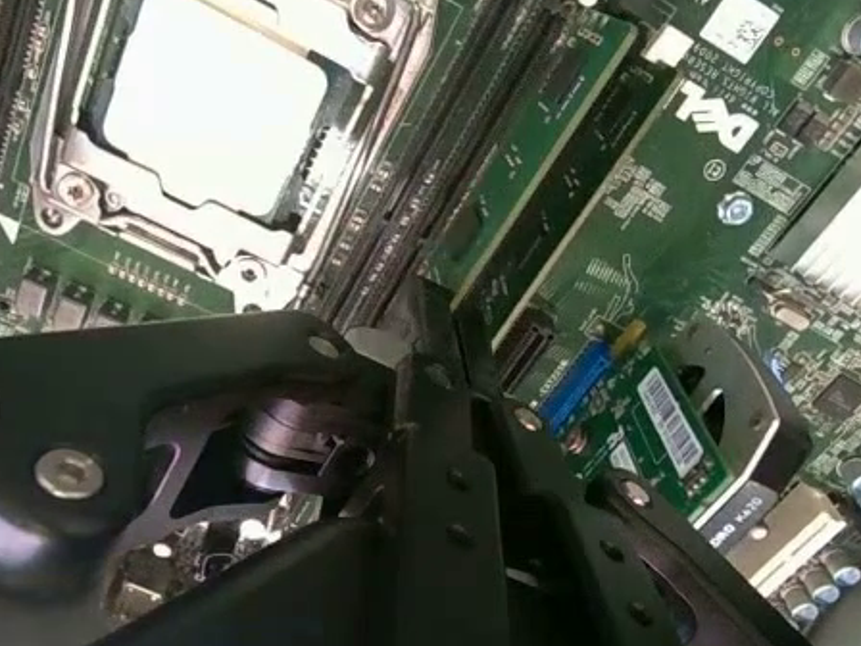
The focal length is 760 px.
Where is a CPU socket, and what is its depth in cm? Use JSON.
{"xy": [237, 68], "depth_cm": 16.7}
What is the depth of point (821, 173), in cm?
17.9
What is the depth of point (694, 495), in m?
0.144
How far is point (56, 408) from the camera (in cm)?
8.0
